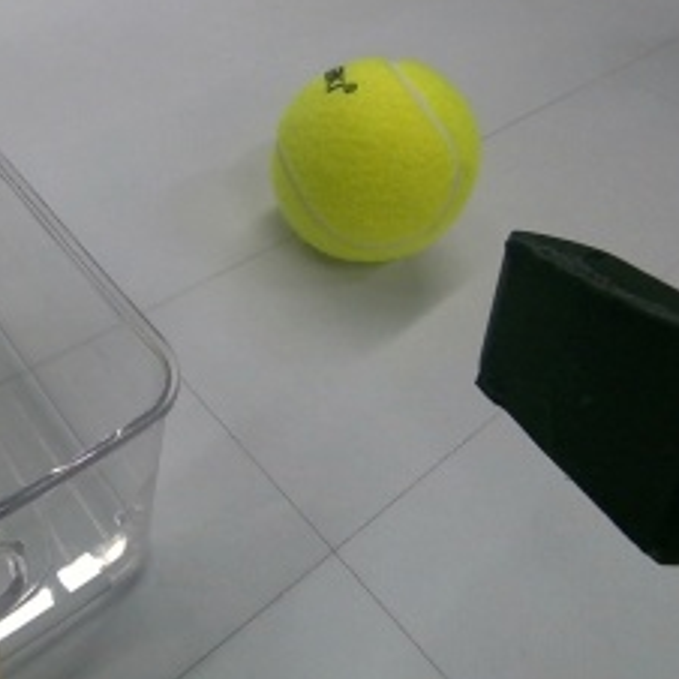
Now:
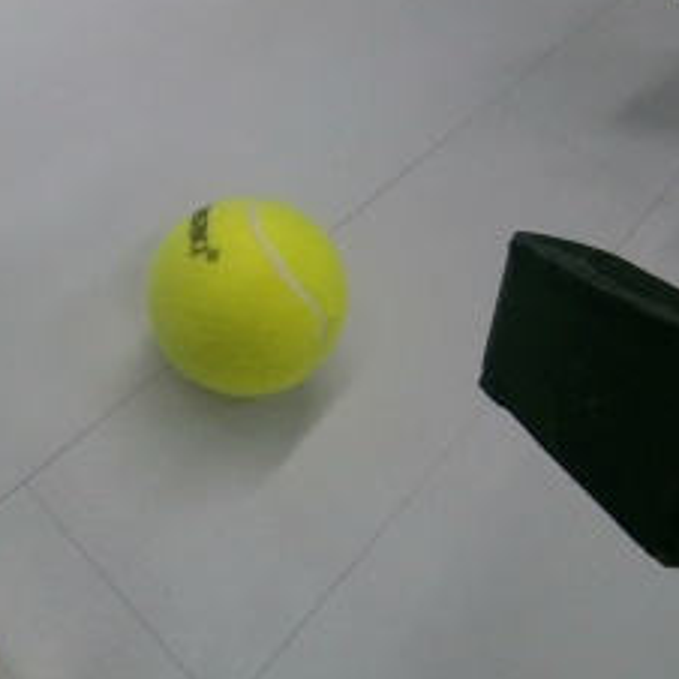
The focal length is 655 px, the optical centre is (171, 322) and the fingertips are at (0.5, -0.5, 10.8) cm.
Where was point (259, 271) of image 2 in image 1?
[399, 100]
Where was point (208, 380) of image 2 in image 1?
[333, 231]
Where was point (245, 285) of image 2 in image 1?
[383, 112]
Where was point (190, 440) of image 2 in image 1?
[305, 303]
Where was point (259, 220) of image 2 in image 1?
[397, 64]
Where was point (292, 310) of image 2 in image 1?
[429, 142]
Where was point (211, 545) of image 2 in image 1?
[325, 394]
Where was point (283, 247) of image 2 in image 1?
[423, 86]
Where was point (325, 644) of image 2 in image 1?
[447, 500]
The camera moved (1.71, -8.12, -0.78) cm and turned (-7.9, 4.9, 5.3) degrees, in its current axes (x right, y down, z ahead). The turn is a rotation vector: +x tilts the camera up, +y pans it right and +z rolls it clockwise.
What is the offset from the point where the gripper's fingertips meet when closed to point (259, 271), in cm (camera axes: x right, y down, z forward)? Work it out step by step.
Same point in image 1: (399, 100)
Lens distortion: small
With the camera's turn undone = (399, 100) rotated by (7.9, -4.9, -5.3) degrees = (323, -18)
Shift in y = -18 - 271 = -289 px
Pixels from centre = -18 - 322 = -340 px
Depth = (focal length × move down - pixels from centre × move ahead) / shift = (655 × (-8.12) - (-340) × (-0.78)) / (-289) = (-5318.6 - 265.2) / (-289) = -5583.8 / (-289) = 19.3 cm
Right of the camera = (x - centre x) × depth / focal length = (259 - 171) × 19.3 / 655 = 2.6 cm
Down from the camera = (y - centre y) × depth / focal length = (271 - 322) × 19.3 / 655 = -1.5 cm
Offset = (right, down, depth) - fingertips = (2.6, -1.5, 19.3) - (0.5, -0.5, 10.8) = (2.1, -1.0, 8.5) cm
Would the fingertips close on that exact spot? no
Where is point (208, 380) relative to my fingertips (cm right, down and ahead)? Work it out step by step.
Same point in image 1: (333, 231)
Lens distortion: small
With the camera's turn undone = (333, 231) rotated by (7.9, -4.9, -5.3) degrees = (265, 127)
Shift in y = 127 - 380 = -253 px
Pixels from centre = 127 - 322 = -195 px
Depth = (focal length × move down - pixels from centre × move ahead) / shift = (655 × (-8.12) - (-195) × (-0.78)) / (-253) = (-5318.6 - 152.1) / (-253) = -5470.7 / (-253) = 21.6 cm
Right of the camera = (x - centre x) × depth / focal length = (208 - 171) × 21.6 / 655 = 1.2 cm
Down from the camera = (y - centre y) × depth / focal length = (380 - 322) × 21.6 / 655 = 1.9 cm
Offset = (right, down, depth) - fingertips = (1.2, 1.9, 21.6) - (0.5, -0.5, 10.8) = (0.7, 2.4, 10.8) cm
Would the fingertips close on that exact spot? no
